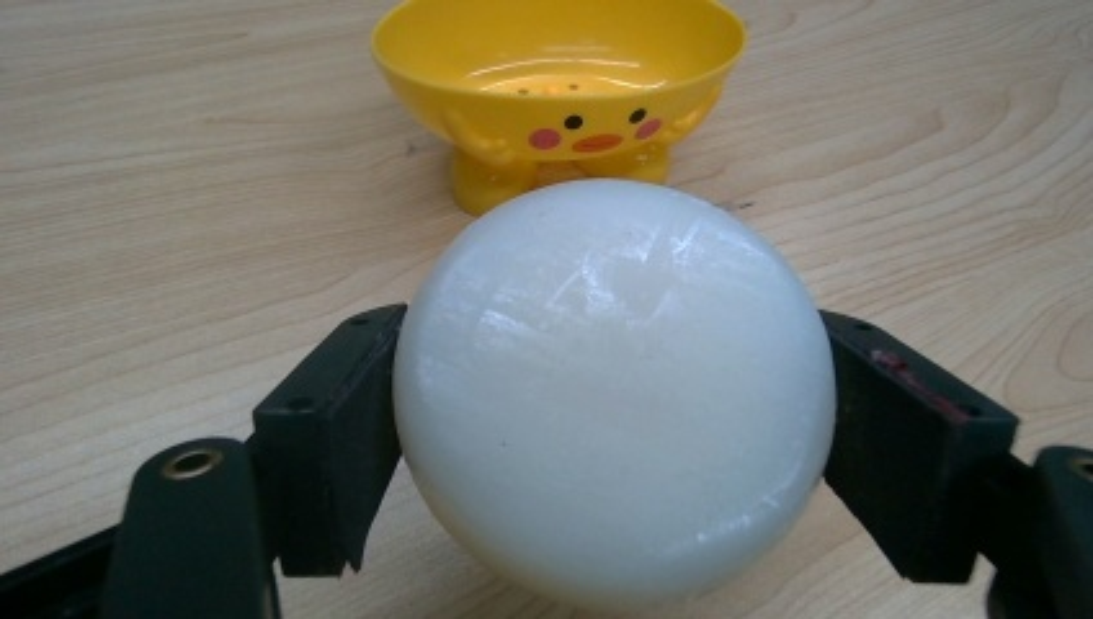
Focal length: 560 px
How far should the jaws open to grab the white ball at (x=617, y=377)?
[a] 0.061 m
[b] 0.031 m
[a]
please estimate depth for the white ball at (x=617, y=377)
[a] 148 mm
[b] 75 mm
[b]
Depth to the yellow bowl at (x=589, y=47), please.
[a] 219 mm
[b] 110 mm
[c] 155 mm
[a]
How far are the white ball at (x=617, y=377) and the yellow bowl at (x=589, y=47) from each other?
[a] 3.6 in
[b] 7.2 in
[b]
